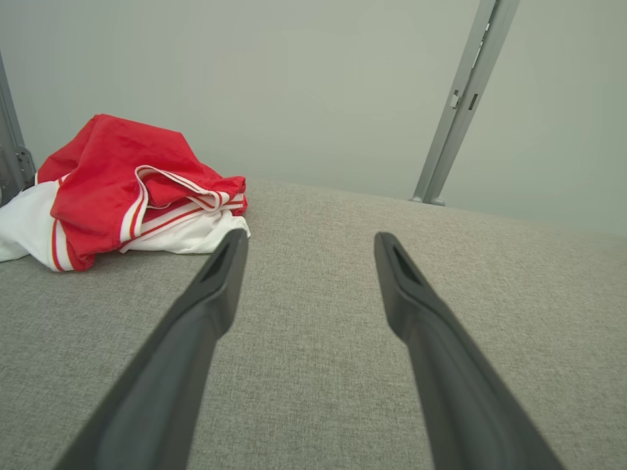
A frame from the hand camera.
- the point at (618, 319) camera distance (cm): 30.3
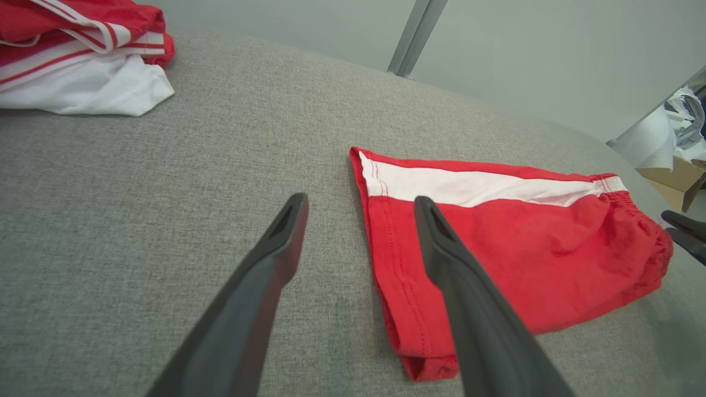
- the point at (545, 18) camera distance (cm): 60.7
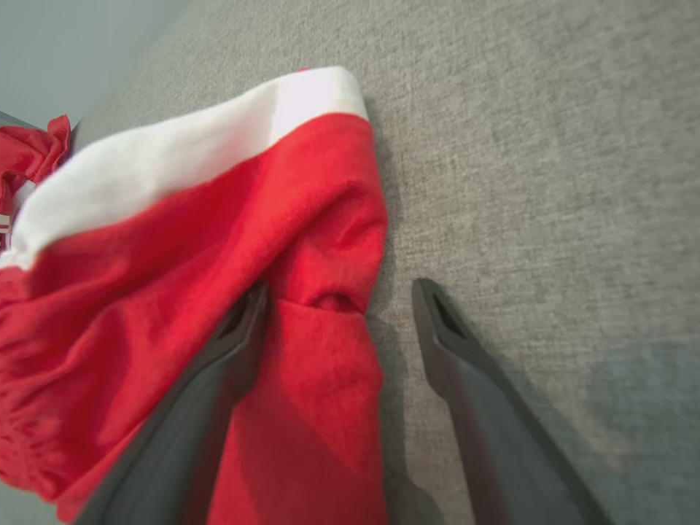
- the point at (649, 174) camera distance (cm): 7.7
